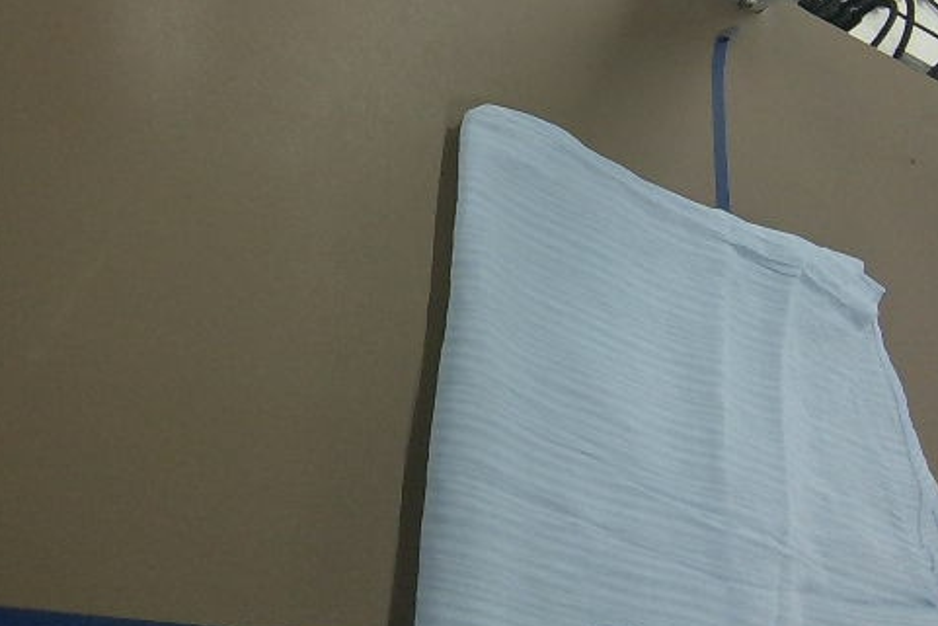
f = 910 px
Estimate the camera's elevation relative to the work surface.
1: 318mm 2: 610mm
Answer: 1
